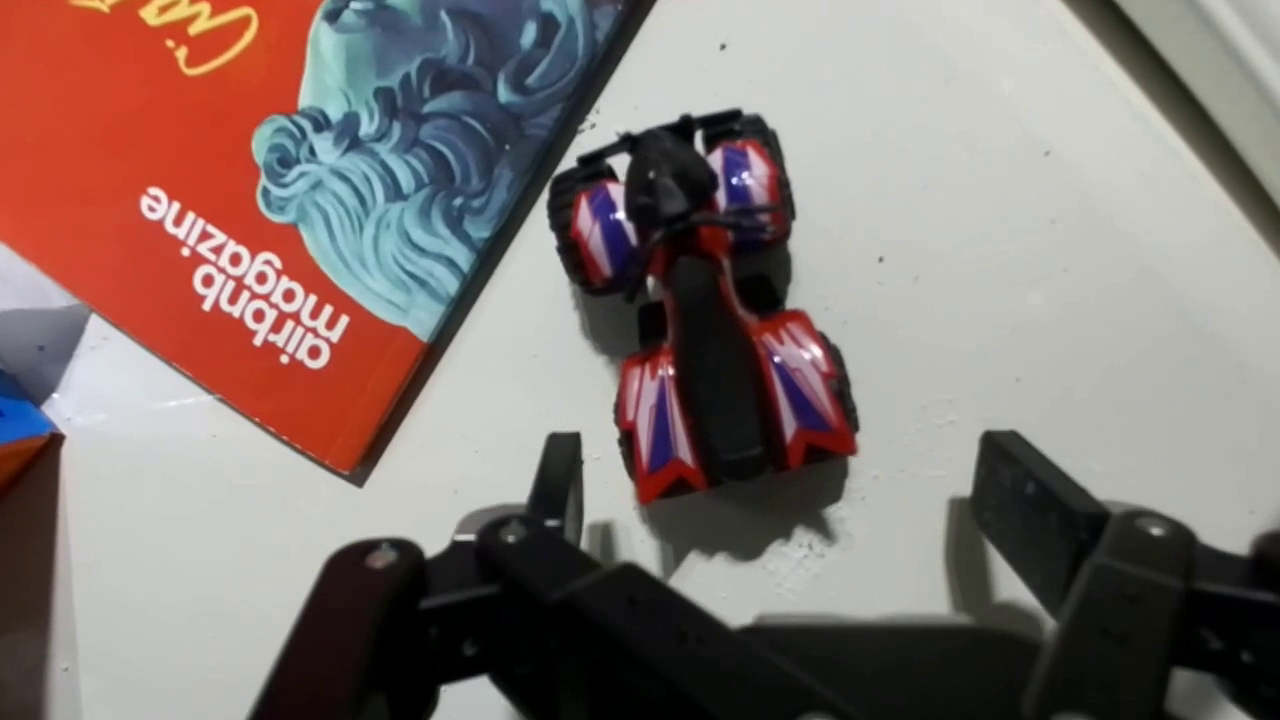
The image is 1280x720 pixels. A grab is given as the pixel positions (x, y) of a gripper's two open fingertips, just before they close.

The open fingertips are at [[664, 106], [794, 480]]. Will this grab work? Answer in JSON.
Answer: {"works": true}

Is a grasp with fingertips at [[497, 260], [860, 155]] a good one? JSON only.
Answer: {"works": true}

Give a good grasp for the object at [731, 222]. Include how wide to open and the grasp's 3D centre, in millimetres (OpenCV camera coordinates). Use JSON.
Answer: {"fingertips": [[554, 343], [846, 261]], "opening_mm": 69, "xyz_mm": [12, -14, 168]}

